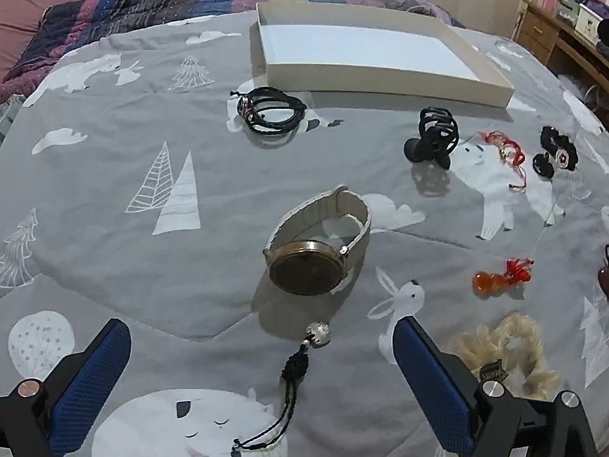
Query: The beige-strap watch at (315, 246) less wide than 0.03 m?
Result: Nope.
Query: Judging from the image, how far is the cream scrunchie at (505, 350) from the silver bead at (318, 334)? Give it in m.
Result: Between the cream scrunchie at (505, 350) and the silver bead at (318, 334), the distance is 0.127 m.
